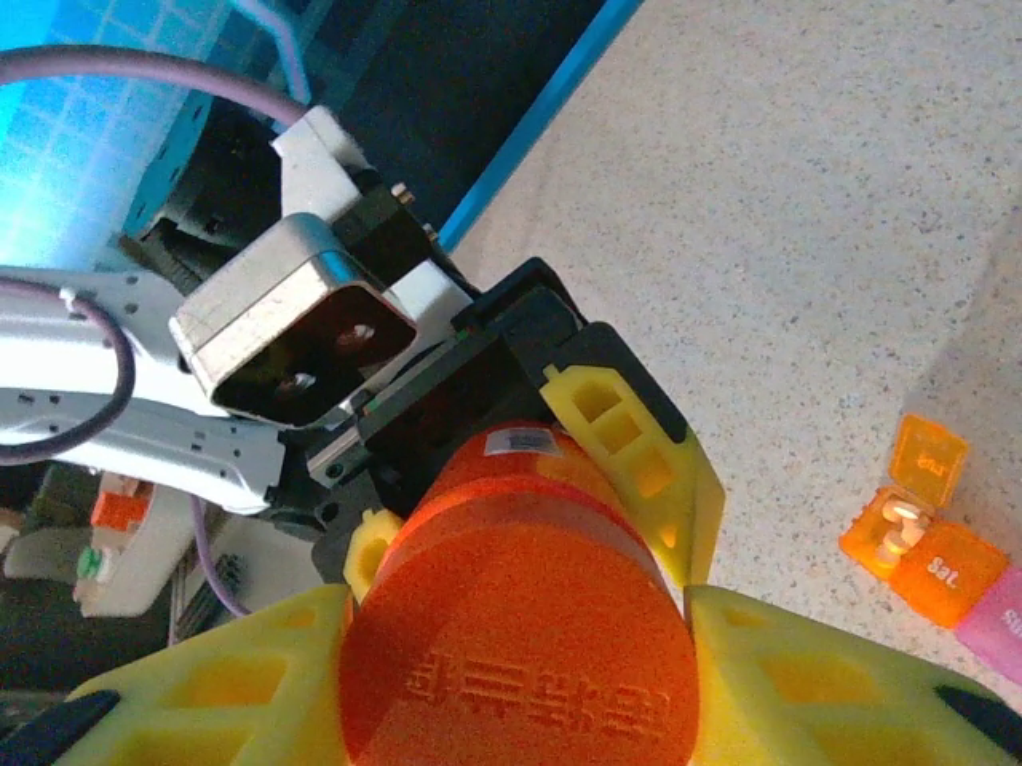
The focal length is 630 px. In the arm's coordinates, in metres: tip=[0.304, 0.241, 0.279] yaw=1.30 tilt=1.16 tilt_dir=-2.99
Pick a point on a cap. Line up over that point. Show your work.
Cap: at (519, 655)
Going straight down, the gripper lands at: (522, 621)
Gap right in the image ≈ 0.010 m
Gap up in the image ≈ -0.007 m
Image right, in the arm's axes = (cos(yaw), sin(yaw)) = (cos(1.30), sin(1.30)) = (0.267, 0.964)
Image up, in the arm's axes = (-sin(yaw), cos(yaw)) = (-0.964, 0.267)
Move = gap right · image right + gap up · image up = 0.010 · (0.267, 0.964) + (-0.007) · (-0.964, 0.267) = (0.009, 0.008) m
Goal = tip + move = (0.304, 0.241) + (0.009, 0.008) = (0.313, 0.249) m
Distance to move = √(0.009² + 0.008²) = 0.012 m
Lined up to begin with (within 0.02 m)? 0.012 < 0.02, so yes
